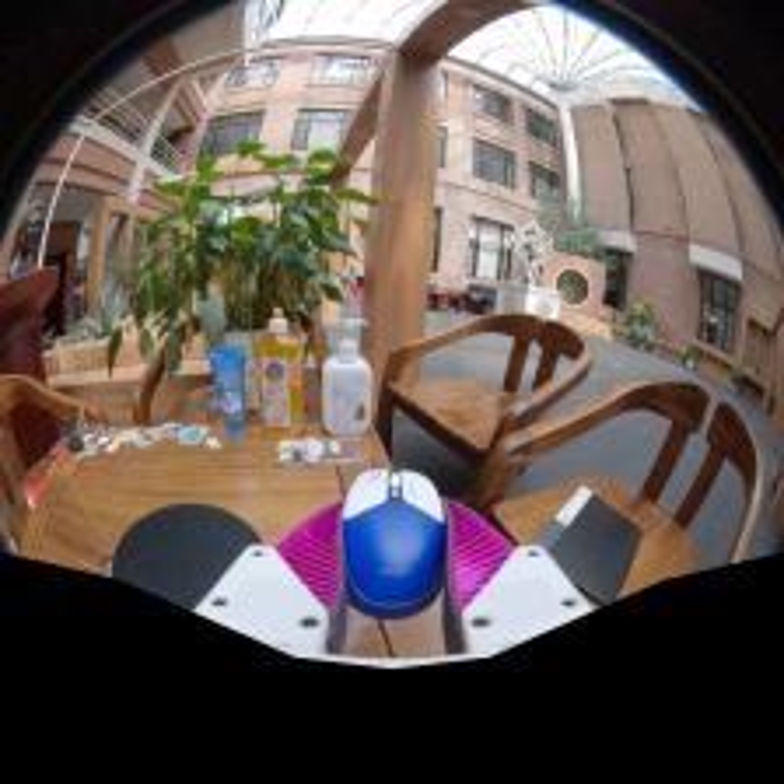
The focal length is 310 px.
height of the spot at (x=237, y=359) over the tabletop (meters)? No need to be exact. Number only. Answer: 0.13
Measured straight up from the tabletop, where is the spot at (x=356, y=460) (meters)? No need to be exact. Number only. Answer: 0.00
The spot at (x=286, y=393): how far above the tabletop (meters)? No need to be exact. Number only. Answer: 0.08
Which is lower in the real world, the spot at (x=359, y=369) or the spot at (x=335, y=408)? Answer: spot at (x=335, y=408)
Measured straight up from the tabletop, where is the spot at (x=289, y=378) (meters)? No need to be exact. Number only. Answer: 0.11
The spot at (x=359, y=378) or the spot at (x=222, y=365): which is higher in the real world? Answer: spot at (x=222, y=365)
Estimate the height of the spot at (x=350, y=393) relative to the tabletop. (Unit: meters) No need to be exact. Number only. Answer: 0.08
